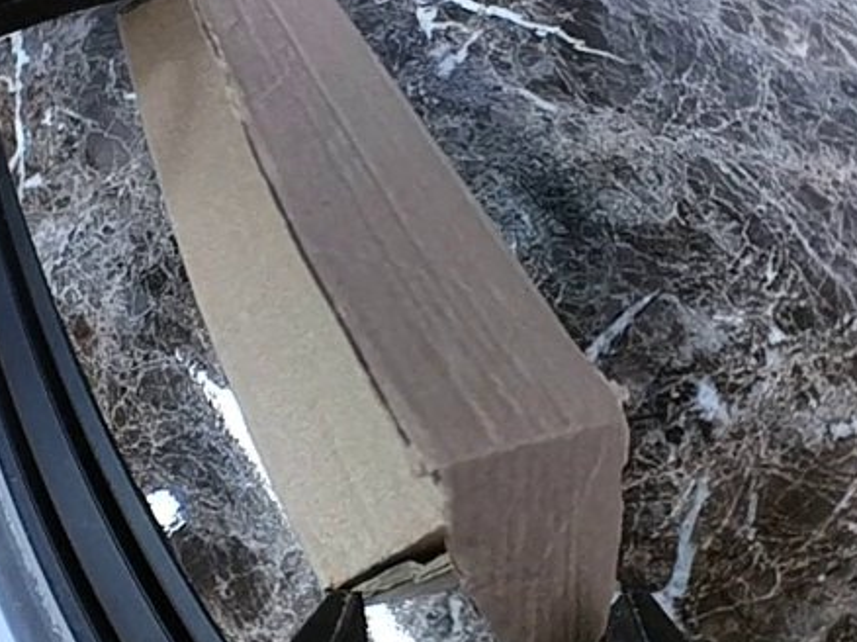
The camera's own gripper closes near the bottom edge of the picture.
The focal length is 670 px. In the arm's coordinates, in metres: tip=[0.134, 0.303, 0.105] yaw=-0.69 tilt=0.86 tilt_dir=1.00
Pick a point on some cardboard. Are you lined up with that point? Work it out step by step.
Cardboard: at (431, 419)
Going straight down, the gripper lands at: (536, 592)
Error right in the picture: about -0.004 m
Error up in the picture: about 0.028 m
Picture right, in the arm's axes = (cos(yaw), sin(yaw)) = (cos(-0.69), sin(-0.69)) = (0.771, -0.637)
Picture up, in the arm's axes = (-sin(yaw), cos(yaw)) = (0.637, 0.771)
Move = error right * picture right + error up * picture up = -0.004 * (0.771, -0.637) + 0.028 * (0.637, 0.771) = (0.015, 0.024) m
Target = tip + move = (0.134, 0.303) + (0.015, 0.024) = (0.149, 0.327) m
Length of the move = sqrt(0.015^2 + 0.024^2) = 0.028 m
Lined up (within 0.02 m)? 0.028 >= 0.02, so no
